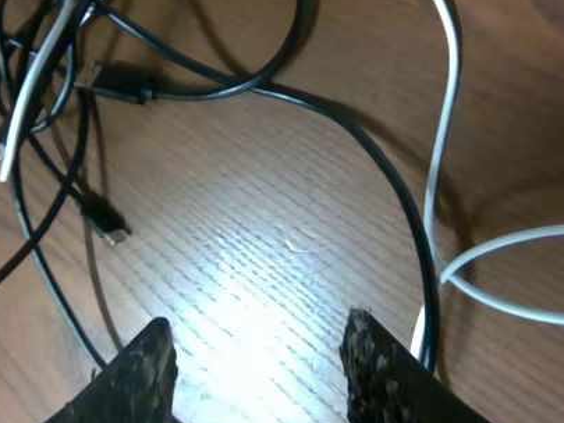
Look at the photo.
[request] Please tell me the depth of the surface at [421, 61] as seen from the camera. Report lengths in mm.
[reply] 171 mm
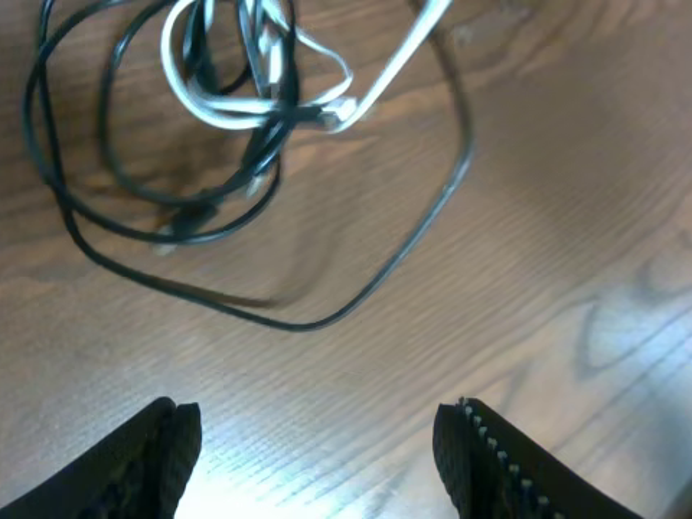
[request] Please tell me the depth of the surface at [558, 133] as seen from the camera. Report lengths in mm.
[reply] 372 mm
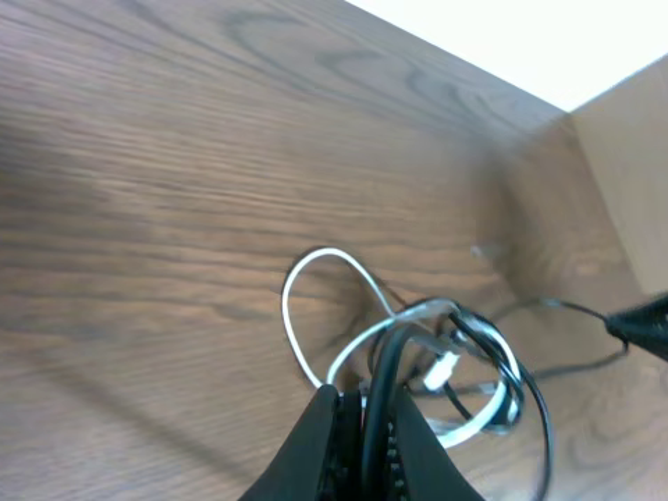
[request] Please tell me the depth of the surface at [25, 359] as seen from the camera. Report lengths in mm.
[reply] 217 mm
